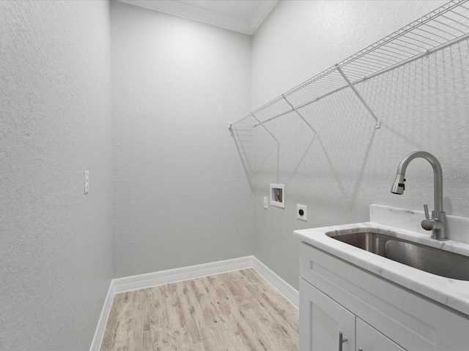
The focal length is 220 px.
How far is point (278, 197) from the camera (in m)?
2.111
